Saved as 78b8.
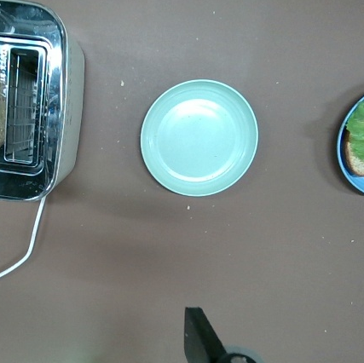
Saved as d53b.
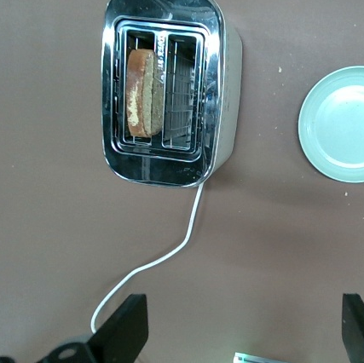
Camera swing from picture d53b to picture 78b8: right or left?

right

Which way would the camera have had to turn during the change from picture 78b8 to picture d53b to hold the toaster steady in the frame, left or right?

right

